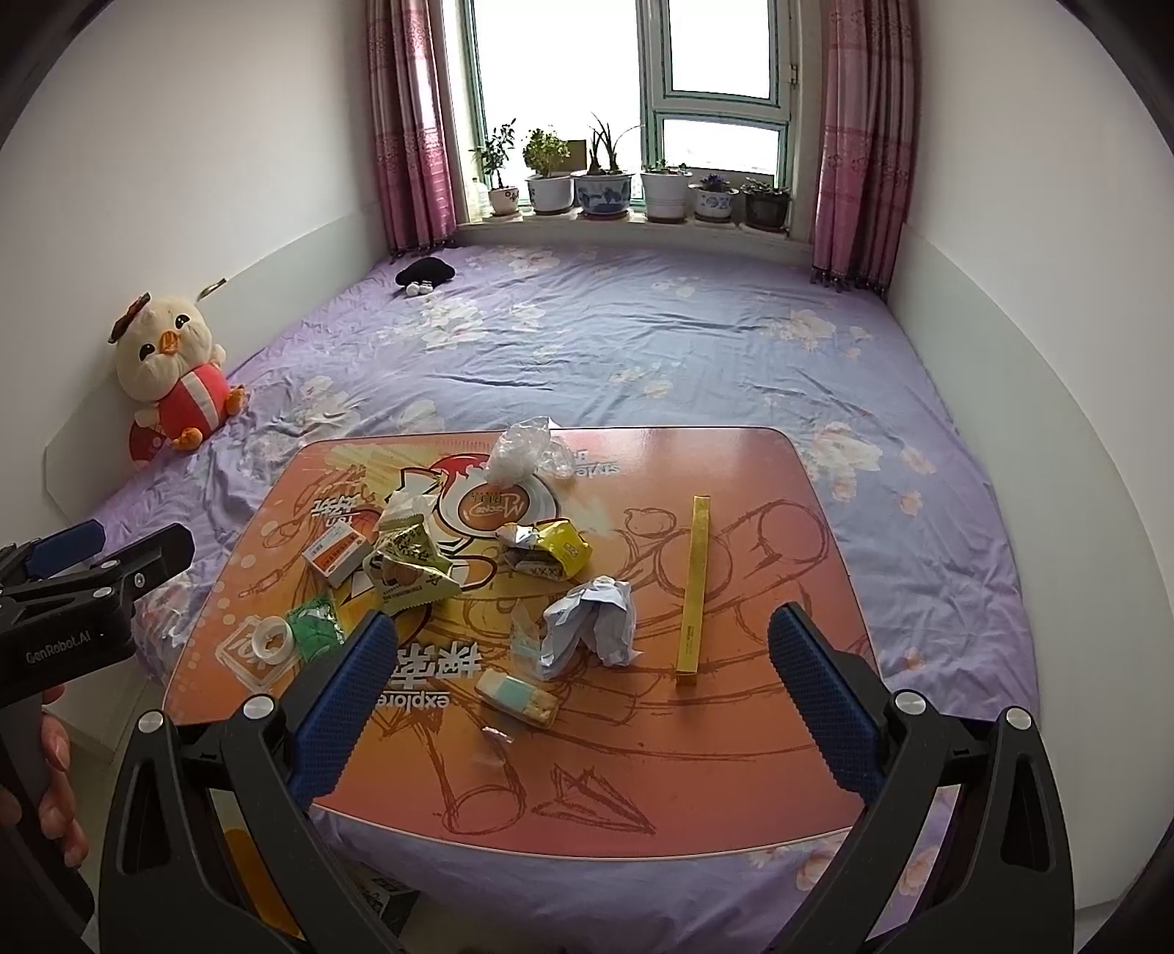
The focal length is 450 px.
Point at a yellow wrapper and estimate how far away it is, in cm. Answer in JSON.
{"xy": [552, 551], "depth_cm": 30.5}
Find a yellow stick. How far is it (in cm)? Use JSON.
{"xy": [698, 538], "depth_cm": 32.7}
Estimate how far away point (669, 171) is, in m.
1.393
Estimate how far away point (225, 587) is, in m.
0.321
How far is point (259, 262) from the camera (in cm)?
113.3
